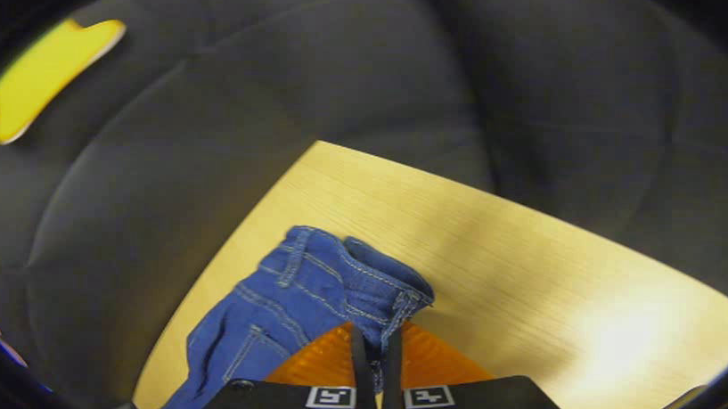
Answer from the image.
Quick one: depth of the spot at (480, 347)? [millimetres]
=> 152 mm
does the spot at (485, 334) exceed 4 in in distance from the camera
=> yep
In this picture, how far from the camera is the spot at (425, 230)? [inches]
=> 8.9 in
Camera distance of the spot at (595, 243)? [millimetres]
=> 154 mm
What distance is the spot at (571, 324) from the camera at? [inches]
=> 5.1 in
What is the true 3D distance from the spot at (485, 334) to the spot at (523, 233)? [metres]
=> 0.097 m
